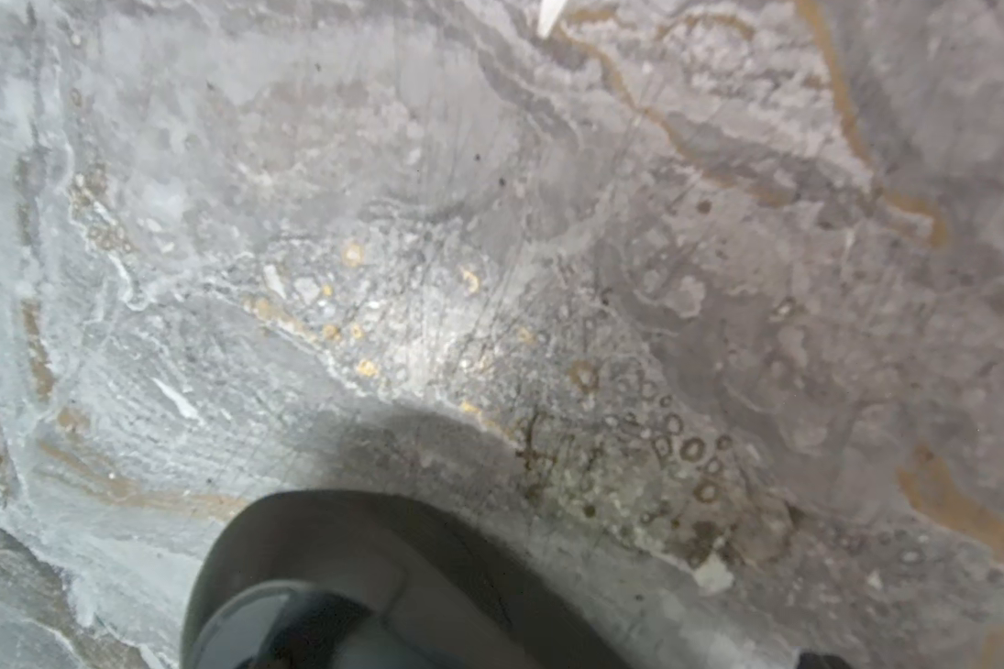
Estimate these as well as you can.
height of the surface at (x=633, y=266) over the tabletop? It's 0.0 centimeters up.
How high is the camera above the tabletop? It's 9.5 centimeters up.
